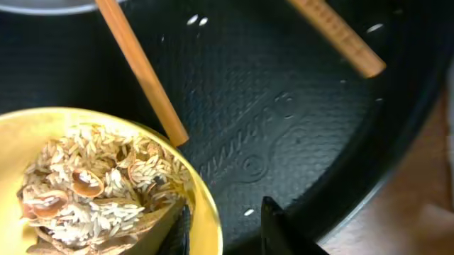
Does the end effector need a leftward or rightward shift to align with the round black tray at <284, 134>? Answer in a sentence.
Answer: Aligning the TCP with the round black tray at <284, 134> requires a shift to the right.
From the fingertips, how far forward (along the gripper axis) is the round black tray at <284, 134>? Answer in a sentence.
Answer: Measured along the approach axis, the fingertips are short of the round black tray at <284, 134> by 0.058 meters.
